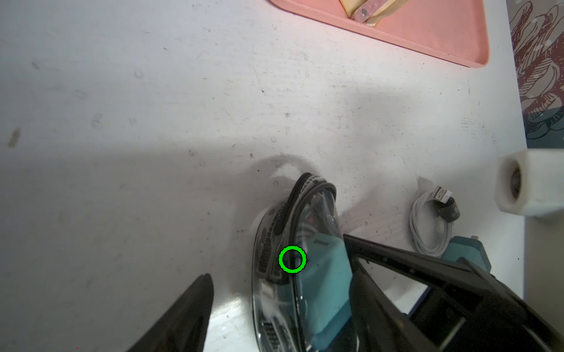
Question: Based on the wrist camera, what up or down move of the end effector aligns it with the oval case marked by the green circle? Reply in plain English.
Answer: You need 0.5 cm up.

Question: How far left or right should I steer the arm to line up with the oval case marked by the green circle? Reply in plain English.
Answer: Looks like 0.6 cm right.

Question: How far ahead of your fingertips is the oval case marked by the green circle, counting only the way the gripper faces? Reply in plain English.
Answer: Estimated 0.9 cm.

